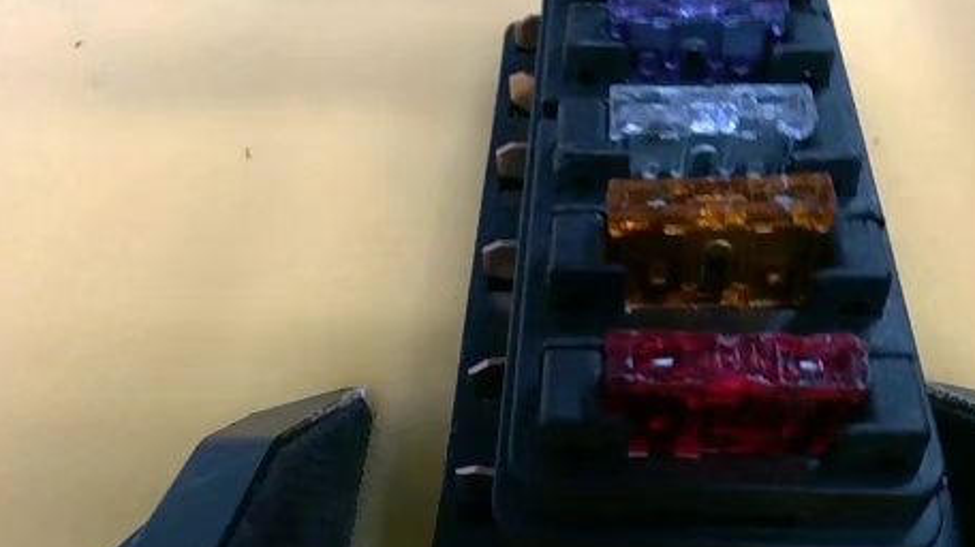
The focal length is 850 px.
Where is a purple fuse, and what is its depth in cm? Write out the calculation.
Location: (685, 28)
Opposite edges: (613, 32), (786, 27)
Span in the image = sqrt((786 - 613)^2 + (32 - 27)^2) = 173 px
Actual span ≈ 2.2 cm
Distance from the camera = focal length * actual span / span in the image = 850 * 2.2 / 173 = 10.8 cm
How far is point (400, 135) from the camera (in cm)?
13.2
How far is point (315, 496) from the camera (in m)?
0.084
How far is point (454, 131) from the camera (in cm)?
13.3
